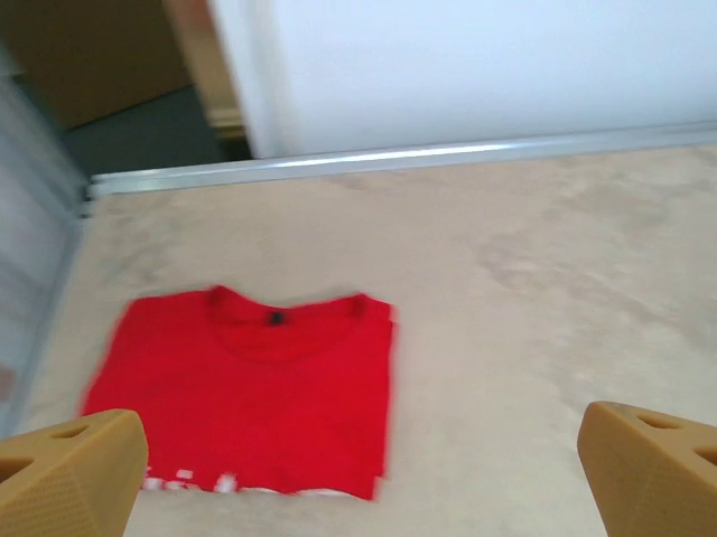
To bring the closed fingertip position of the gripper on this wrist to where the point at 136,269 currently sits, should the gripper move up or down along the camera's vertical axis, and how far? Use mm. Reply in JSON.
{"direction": "up", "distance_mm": 30}

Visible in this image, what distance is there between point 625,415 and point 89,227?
0.577m

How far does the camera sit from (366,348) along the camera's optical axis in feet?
1.312

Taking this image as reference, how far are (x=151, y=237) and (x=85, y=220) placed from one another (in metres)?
0.096

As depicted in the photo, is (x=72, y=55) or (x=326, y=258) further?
(x=72, y=55)

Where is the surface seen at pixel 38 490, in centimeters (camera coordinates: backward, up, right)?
(-6.5, -3.4, -4.8)

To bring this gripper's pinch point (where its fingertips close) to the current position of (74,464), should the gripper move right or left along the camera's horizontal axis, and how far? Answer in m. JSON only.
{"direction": "left", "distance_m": 0.048}

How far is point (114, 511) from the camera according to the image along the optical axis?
8.4 centimetres

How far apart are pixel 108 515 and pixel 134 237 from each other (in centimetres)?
48.1

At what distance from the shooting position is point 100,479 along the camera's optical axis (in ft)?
0.263

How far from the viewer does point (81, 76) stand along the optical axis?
1.713 meters

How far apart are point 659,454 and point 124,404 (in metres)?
0.393

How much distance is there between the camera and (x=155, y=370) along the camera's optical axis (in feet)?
1.255

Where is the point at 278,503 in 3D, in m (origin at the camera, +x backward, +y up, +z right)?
(-0.349, -0.192, -0.061)

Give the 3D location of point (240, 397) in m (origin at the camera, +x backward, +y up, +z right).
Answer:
(-0.370, -0.112, -0.096)

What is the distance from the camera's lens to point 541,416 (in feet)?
1.244

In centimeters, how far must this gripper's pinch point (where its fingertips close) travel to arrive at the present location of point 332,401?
29.3

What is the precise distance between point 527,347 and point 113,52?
75.64 inches

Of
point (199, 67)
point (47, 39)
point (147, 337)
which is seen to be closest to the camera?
point (147, 337)

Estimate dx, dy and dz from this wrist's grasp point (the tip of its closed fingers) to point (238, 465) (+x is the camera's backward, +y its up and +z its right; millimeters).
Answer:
(-247, -123, -92)

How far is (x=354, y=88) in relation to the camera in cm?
57.3

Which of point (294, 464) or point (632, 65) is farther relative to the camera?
point (632, 65)

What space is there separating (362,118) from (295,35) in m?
0.144

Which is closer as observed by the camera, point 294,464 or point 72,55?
point 294,464

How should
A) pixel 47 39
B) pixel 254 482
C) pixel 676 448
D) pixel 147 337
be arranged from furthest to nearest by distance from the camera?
pixel 47 39 → pixel 147 337 → pixel 254 482 → pixel 676 448

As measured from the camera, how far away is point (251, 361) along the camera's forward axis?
39.0 cm

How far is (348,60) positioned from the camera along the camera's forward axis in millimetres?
540
